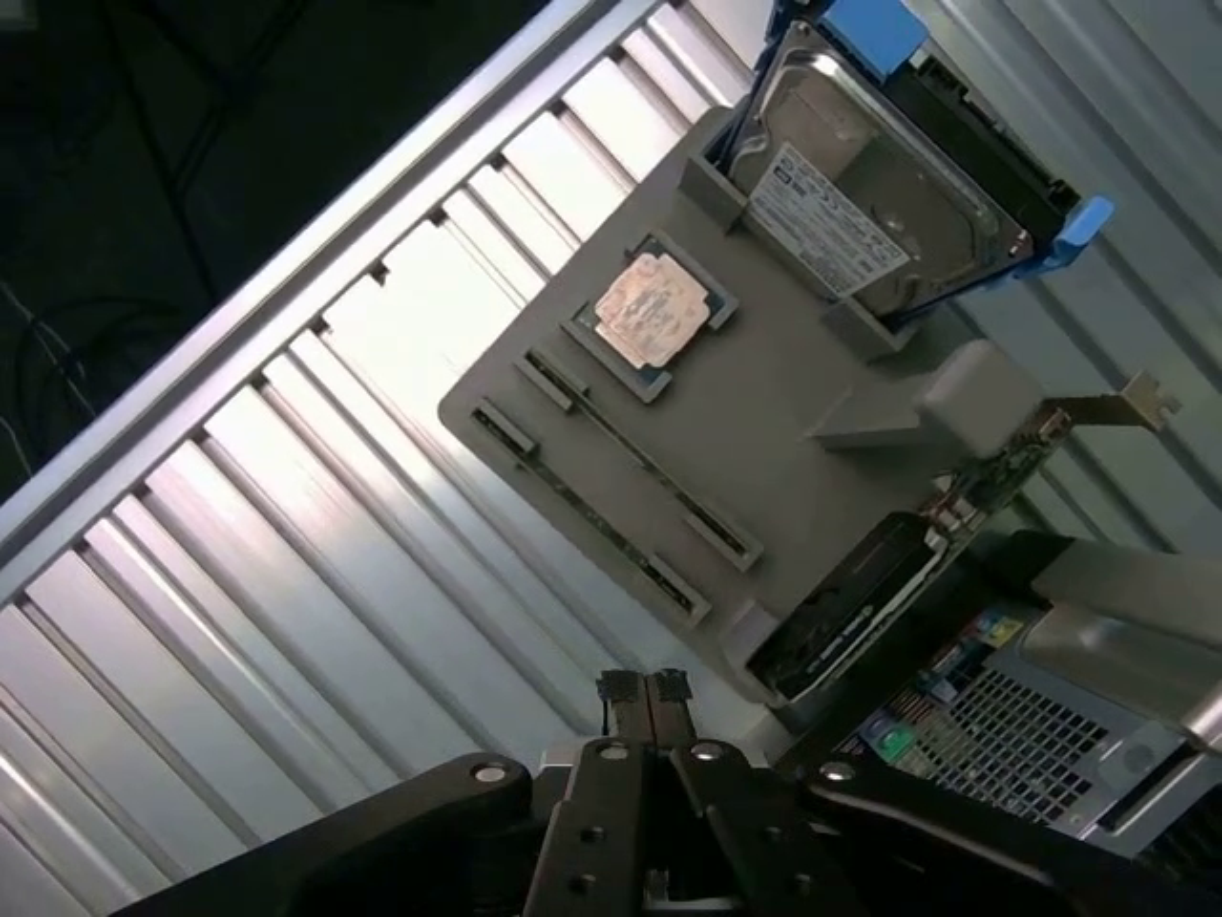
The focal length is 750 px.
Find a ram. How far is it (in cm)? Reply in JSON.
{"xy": [644, 459], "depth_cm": 35.0}
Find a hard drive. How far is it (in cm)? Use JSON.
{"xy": [869, 180], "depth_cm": 24.8}
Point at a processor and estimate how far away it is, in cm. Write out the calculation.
Location: (652, 314)
Opposite edges: (616, 350), (687, 272)
Size in pixels = √((687 − 616)² + (350 − 272)²) = 105 px
Real size ≈ 4.9 cm
Distance from the camera = focal length × real size / size in pixels = 750 × 4.9 / 105 = 35.0 cm
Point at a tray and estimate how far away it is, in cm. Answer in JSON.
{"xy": [783, 404], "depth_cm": 36.3}
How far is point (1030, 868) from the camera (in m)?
0.08
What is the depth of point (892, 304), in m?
0.31
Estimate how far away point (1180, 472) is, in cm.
38.2
